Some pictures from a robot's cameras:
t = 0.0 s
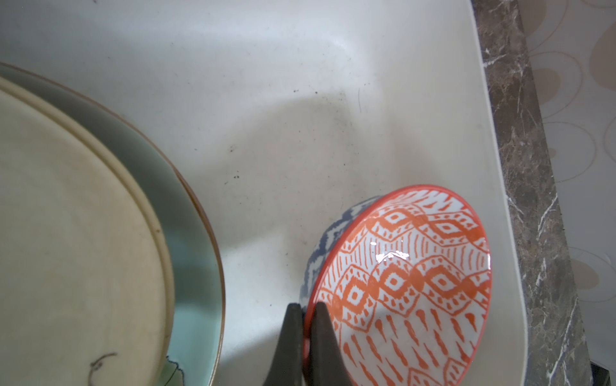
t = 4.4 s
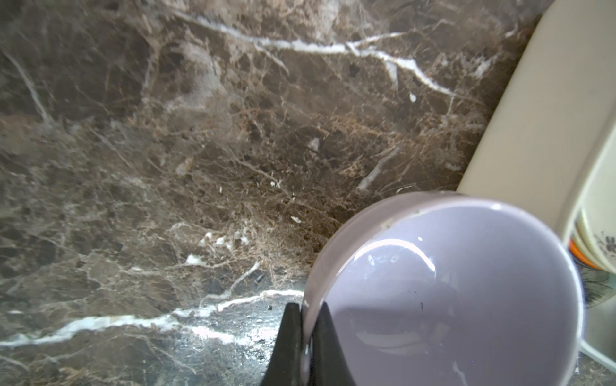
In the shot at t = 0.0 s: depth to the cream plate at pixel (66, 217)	2.9 inches
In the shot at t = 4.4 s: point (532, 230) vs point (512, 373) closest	Point (532, 230)
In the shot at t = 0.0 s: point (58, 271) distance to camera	2.9 inches
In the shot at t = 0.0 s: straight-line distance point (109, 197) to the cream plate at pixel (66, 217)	0.6 inches
